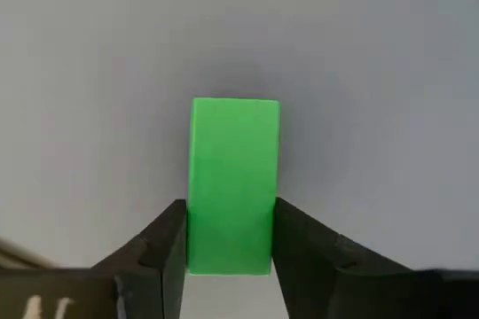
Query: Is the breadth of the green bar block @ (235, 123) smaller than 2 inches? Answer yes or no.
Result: yes
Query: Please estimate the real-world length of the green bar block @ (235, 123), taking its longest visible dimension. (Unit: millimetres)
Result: Roughly 61 millimetres.
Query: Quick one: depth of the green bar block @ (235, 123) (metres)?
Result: It's 0.100 metres away.
